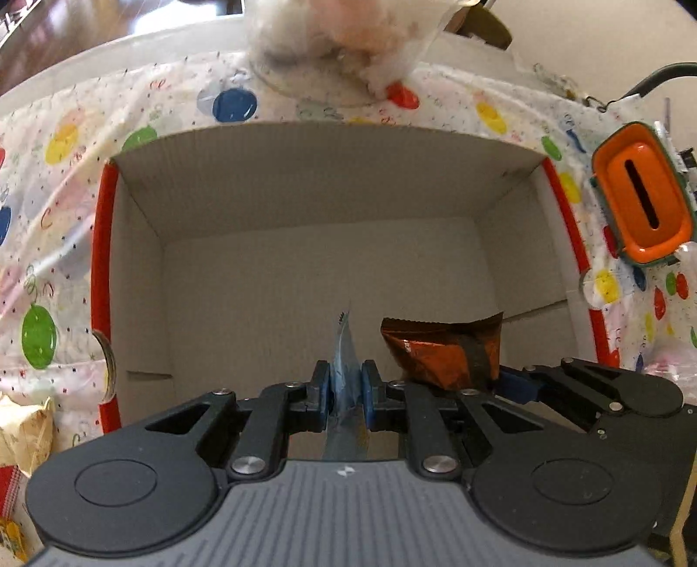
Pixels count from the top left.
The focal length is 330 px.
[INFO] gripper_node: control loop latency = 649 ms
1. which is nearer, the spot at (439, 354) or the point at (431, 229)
The spot at (439, 354) is closer to the camera.
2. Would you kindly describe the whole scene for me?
An open cardboard box sits on a surface covered with a balloon-patterned sheet. A dark gripper reaches over it from the bottom of the view with a thin, pale bluish item between its jaws, and a shiny wrapped packet is inside the box. Some other items lie around the box's edges.
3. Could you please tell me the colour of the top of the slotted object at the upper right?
Orange
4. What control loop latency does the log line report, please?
649 ms
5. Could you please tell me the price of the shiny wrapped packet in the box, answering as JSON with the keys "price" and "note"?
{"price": null, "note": "The price can't be told from the photo."}
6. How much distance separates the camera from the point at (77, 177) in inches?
About 8.4 inches from the camera.
